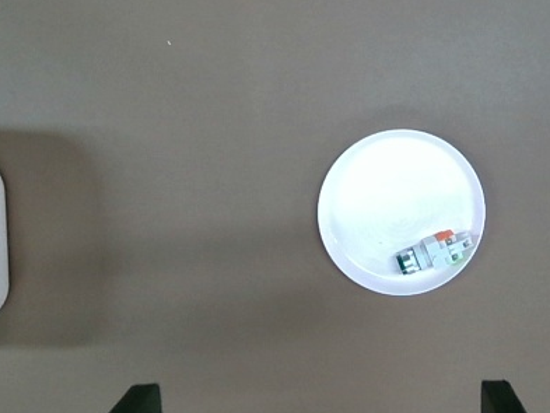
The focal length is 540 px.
**will need to grip the white plate at (389,195), how wide is it
No need to be exact.**
186 mm wide.

**From where this photo was taken, how far away is the white plate at (389,195)? No need to be exact.**
That's 608 mm.

